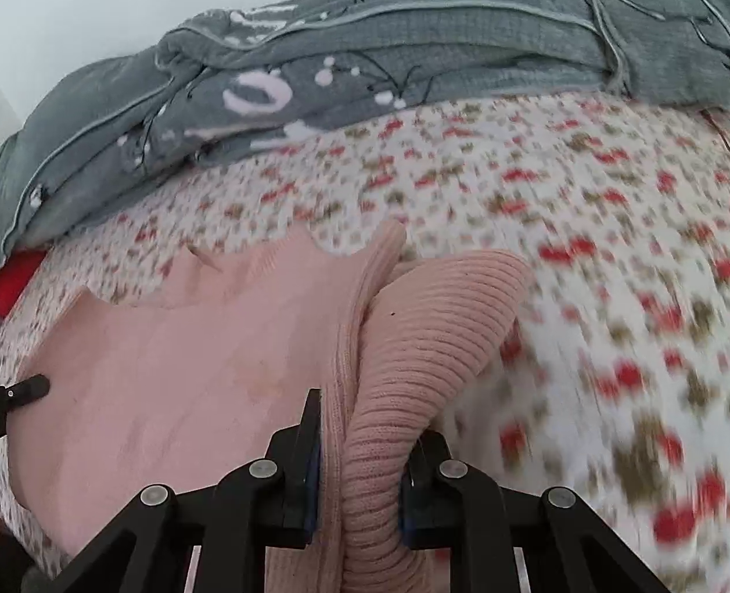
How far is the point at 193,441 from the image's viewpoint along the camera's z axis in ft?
0.55

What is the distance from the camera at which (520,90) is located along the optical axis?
35.1 cm

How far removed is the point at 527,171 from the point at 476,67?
0.653 feet

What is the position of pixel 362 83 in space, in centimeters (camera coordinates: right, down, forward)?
(-0.2, -26.3, 38.6)

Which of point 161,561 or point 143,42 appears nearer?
point 161,561

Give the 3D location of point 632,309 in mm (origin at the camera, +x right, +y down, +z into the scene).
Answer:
(147, 5, 157)

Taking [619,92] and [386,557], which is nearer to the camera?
[386,557]

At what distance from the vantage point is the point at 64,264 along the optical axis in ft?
1.78

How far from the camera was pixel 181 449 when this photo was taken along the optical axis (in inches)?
6.58

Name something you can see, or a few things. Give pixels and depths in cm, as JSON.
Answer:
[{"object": "pink sweater", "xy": [189, 356], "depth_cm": 21.8}, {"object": "grey quilt", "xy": [352, 65], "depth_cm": 37.0}, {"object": "floral sheet", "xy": [613, 240], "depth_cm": 19.3}]

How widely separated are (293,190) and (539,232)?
255mm

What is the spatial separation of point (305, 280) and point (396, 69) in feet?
1.02

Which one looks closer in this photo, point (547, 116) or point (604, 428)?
point (604, 428)

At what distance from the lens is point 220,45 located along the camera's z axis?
1.294 feet

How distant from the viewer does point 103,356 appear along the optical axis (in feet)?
0.79

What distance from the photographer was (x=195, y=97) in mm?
407

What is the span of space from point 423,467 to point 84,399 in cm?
27.5

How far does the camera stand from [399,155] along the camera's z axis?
1.137 ft
